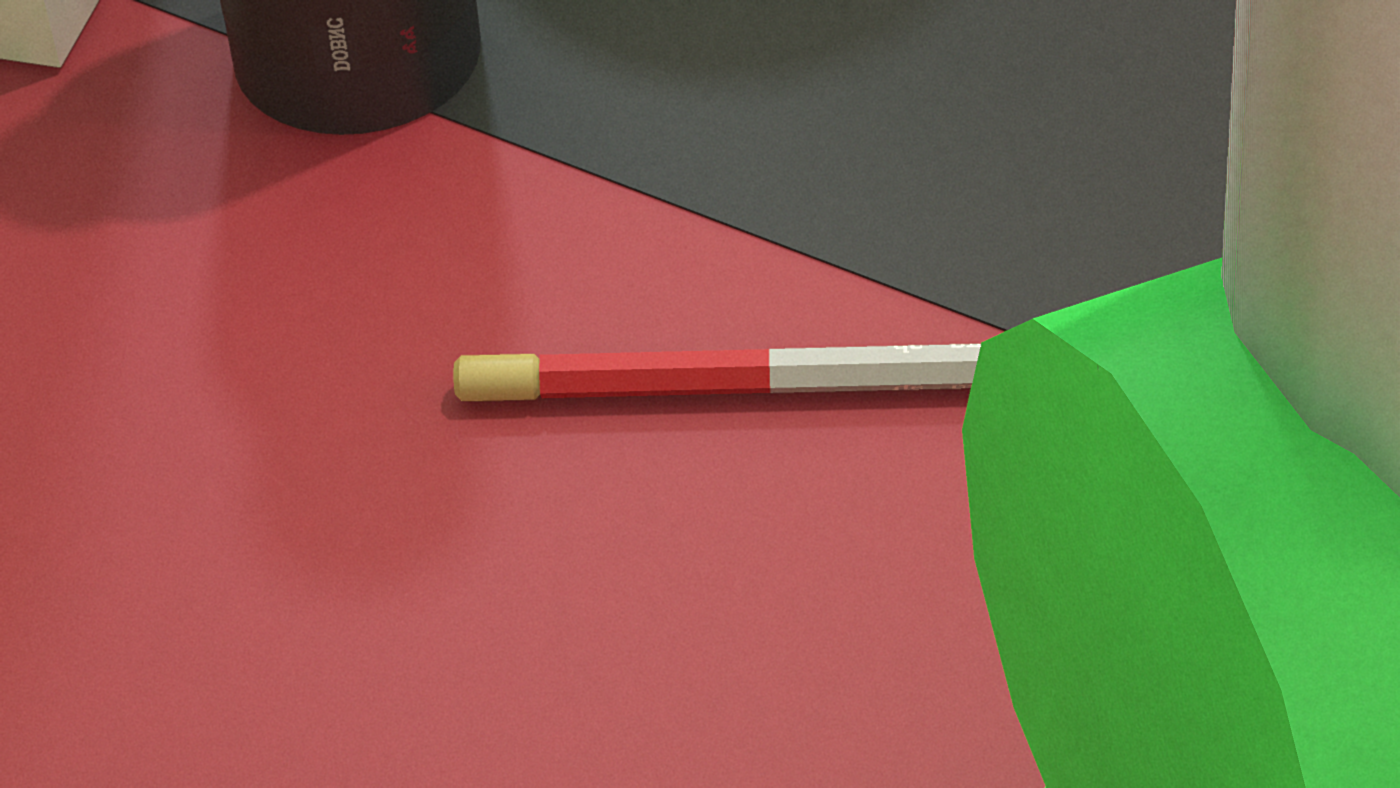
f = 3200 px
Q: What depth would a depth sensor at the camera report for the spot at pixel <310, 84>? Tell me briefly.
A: Depth: 553 millimetres.
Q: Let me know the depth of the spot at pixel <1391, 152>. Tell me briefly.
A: Estimated at 273 millimetres.
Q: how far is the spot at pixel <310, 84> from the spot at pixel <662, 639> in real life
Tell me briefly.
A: About 130 millimetres.
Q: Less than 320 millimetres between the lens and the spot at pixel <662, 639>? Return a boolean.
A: false
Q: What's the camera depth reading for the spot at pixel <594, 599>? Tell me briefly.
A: The camera is 489 millimetres from the spot at pixel <594, 599>.
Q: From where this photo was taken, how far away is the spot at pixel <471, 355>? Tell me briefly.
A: 515 millimetres.
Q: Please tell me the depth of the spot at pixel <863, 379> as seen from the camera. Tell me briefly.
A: Roughly 510 millimetres.
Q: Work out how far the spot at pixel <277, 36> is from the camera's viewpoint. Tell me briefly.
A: Around 547 millimetres.
